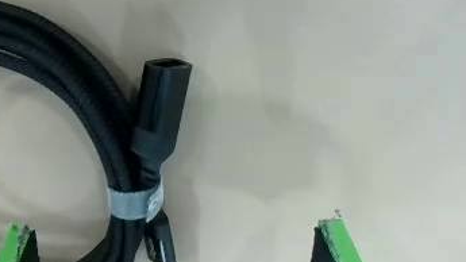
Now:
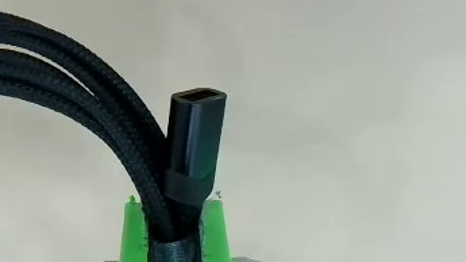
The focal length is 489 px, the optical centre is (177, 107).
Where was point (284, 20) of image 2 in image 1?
[386, 129]
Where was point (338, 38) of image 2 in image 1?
[452, 156]
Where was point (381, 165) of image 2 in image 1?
out of view
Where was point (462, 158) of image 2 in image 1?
out of view
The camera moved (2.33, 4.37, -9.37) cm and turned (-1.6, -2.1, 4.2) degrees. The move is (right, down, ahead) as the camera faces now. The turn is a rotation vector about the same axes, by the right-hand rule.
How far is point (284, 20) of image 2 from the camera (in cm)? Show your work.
Match in image 1: (386, 129)
Lens distortion: too large to triangulate
Depth ~ 25.4 cm
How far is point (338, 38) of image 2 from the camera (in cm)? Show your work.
Match in image 1: (452, 156)
Lens distortion: too large to triangulate
Depth ~ 25.5 cm
